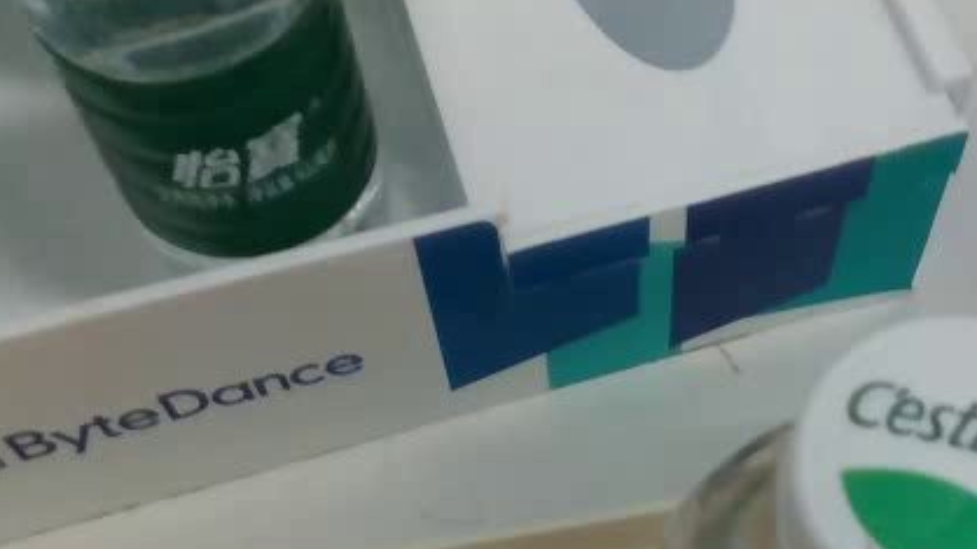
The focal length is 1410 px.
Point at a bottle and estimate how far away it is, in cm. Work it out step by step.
Pixel: (188, 19)
Endpoints: (68, 92), (344, 20)
Apparent size = √((344 - 68)² + (92 - 20)²) = 285 px
Real size ≈ 5.7 cm
Depth = focal length · real size / apparent size = 1410 · 5.7 / 285 = 28.2 cm
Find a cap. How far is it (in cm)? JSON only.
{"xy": [957, 473], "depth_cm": 14.1}
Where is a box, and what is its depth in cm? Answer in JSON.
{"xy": [604, 211], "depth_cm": 28.9}
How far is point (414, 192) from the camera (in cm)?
34.9
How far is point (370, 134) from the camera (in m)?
0.336
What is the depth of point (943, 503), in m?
0.139
